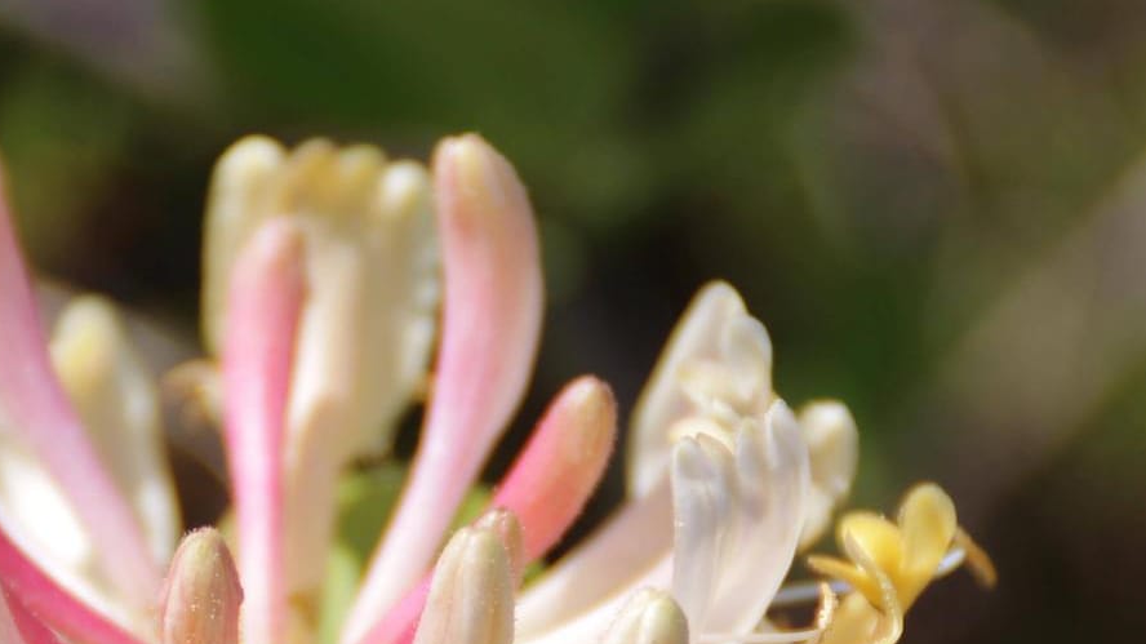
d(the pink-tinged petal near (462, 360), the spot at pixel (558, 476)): 1 cm
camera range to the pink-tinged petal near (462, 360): 15 cm
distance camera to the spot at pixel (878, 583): 14 cm
